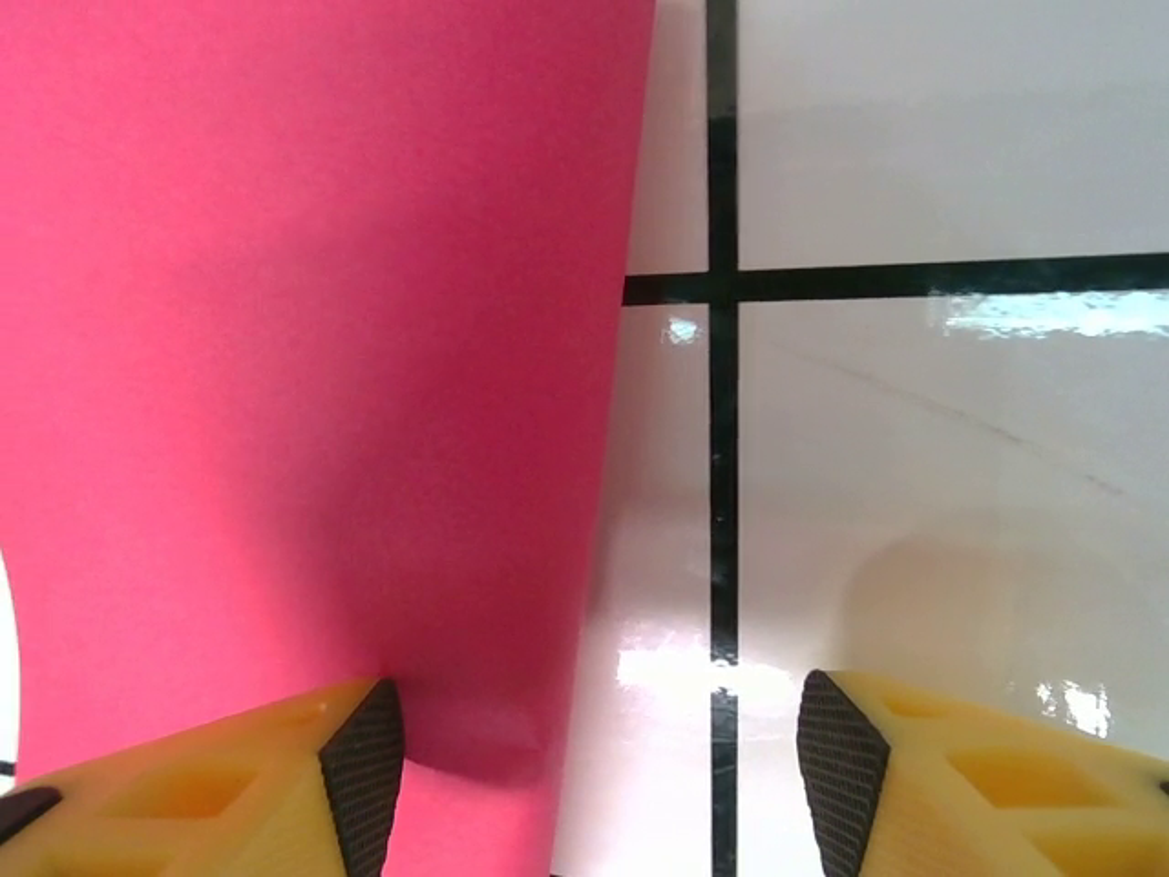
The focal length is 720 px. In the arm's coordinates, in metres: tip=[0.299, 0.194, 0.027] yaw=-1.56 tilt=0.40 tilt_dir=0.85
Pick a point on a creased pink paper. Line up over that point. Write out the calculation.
Creased pink paper: at (315, 232)
Where the gripper would land: (632, 650)
Gap right in the image ≈ -0.032 m
Gap up in the image ≈ 0.061 m
Image right, in the arm's axes = (cos(yaw), sin(yaw)) = (cos(-1.56), sin(-1.56)) = (0.011, -1.000)
Image up, in the arm's axes = (-sin(yaw), cos(yaw)) = (1.000, 0.011)
Move = gap right * image right + gap up * image up = -0.032 * (0.011, -1.000) + 0.061 * (1.000, 0.011) = (0.061, 0.033) m
Goal = tip + move = (0.299, 0.194) + (0.061, 0.033) = (0.360, 0.227) m
Length of the move = sqrt(0.061^2 + 0.033^2) = 0.069 m
Lined up before moving (within 0.02 m)? 0.069 >= 0.02, so no
